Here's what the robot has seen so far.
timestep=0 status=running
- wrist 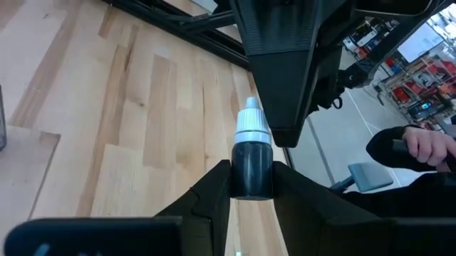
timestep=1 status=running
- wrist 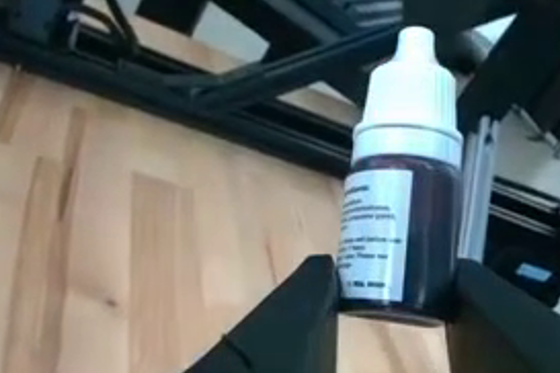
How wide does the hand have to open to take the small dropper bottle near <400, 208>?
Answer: about 1.7 cm
